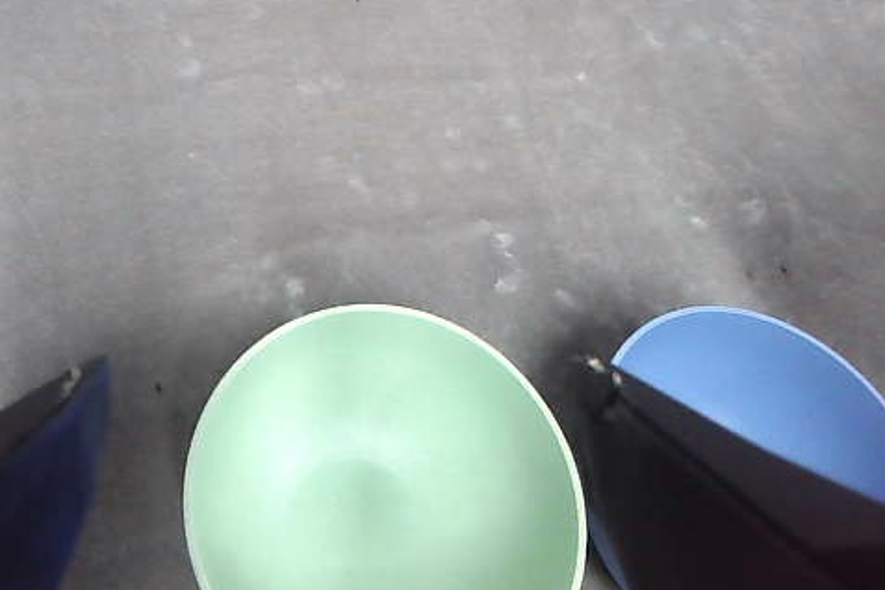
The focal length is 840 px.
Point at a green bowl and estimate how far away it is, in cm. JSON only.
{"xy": [383, 492], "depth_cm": 37.4}
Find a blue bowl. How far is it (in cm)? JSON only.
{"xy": [737, 366], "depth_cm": 40.5}
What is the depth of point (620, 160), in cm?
52.8
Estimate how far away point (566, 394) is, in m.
0.430
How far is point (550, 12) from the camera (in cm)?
59.7
